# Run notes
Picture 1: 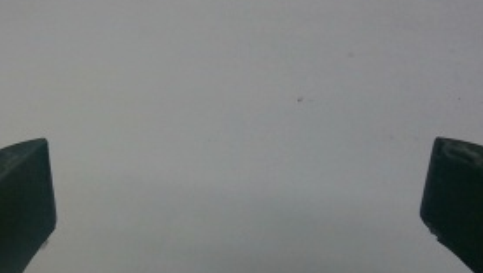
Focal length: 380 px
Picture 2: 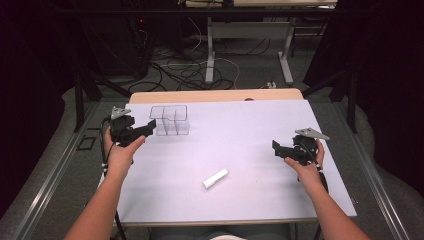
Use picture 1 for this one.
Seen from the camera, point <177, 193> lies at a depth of 0.19m.
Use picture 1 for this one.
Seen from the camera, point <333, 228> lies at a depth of 0.17m.
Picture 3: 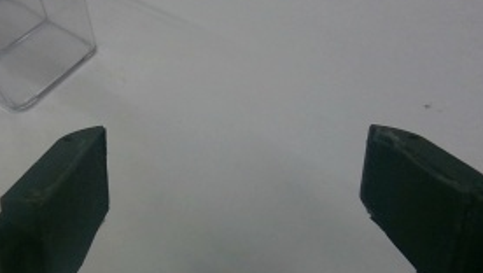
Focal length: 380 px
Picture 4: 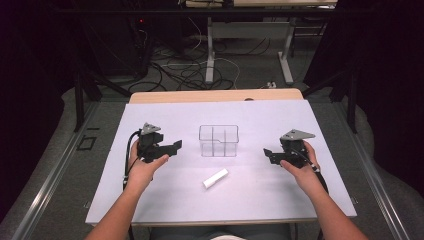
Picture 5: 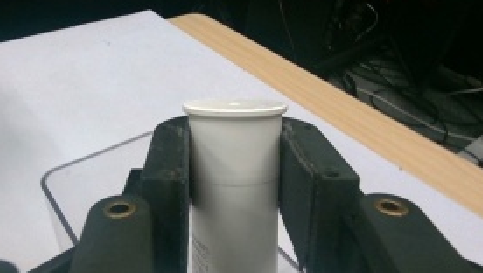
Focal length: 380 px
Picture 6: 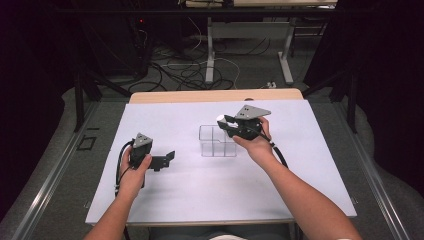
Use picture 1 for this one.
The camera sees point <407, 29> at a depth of 0.26m.
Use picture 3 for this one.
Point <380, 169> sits 0.09m from the camera.
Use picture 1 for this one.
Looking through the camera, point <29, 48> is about 0.26m away.
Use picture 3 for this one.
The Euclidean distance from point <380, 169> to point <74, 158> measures 0.07m.
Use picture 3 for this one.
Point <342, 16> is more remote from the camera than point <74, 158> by 0.17m.
